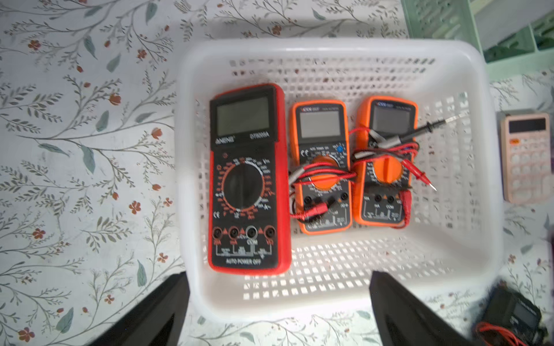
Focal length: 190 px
measured depth of the basket at pixel (329, 45) = 20.5 centimetres
point (194, 118)–the basket at pixel (329, 45) distance = 15.9 centimetres
depth at point (123, 241) = 27.8 centimetres
distance to point (384, 233) minus distance to point (183, 201) = 12.2 centimetres
point (128, 78) distance to camera = 28.6 centimetres
point (78, 18) distance from lens = 28.1 centimetres
point (467, 60) camera range = 23.0 centimetres
